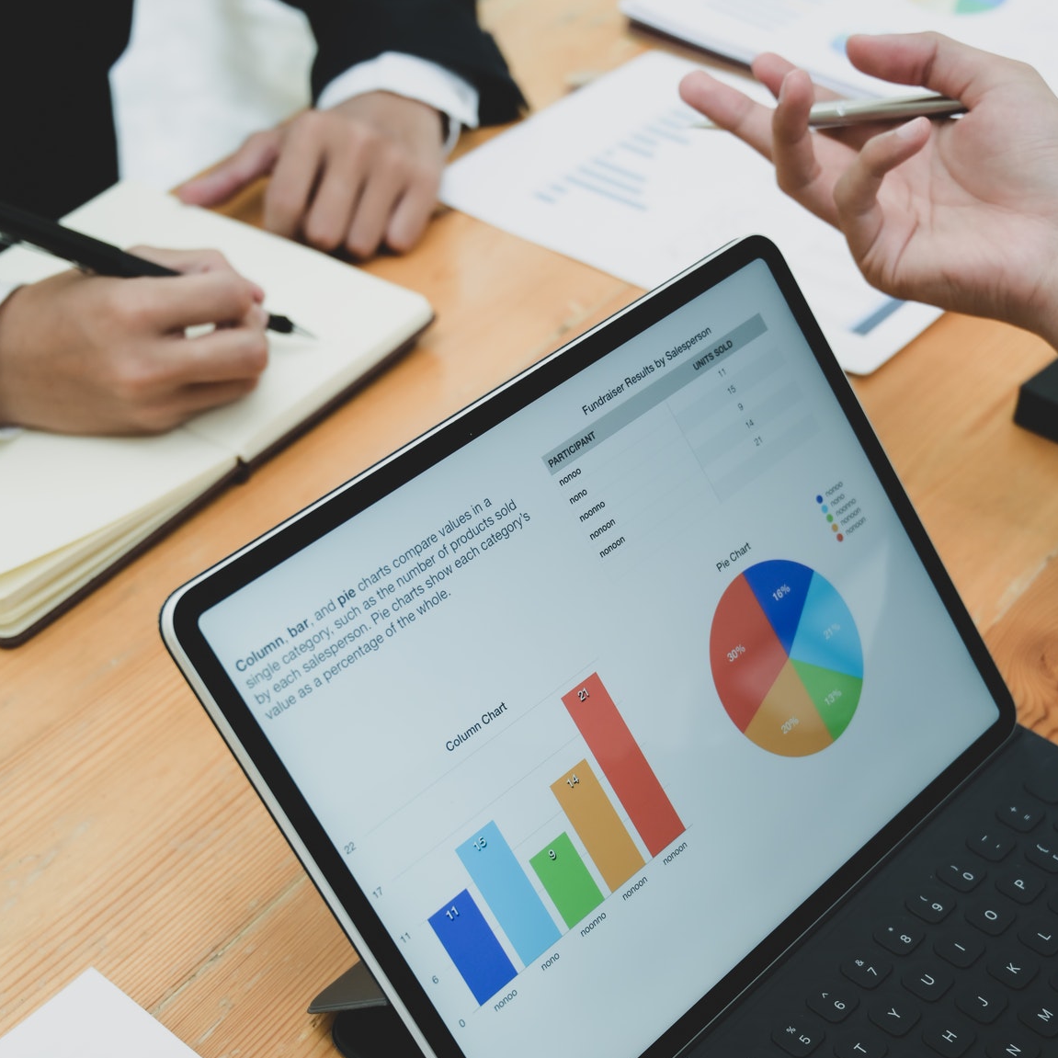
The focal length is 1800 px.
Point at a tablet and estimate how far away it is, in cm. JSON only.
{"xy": [600, 697], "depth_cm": 54.7}
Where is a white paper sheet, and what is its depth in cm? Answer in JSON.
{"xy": [667, 200], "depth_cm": 85.6}
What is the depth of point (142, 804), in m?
0.641
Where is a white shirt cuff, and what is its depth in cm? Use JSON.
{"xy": [410, 87], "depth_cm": 89.1}
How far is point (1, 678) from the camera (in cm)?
68.6
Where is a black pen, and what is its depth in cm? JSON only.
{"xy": [80, 248], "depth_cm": 73.0}
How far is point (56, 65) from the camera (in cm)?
102.5
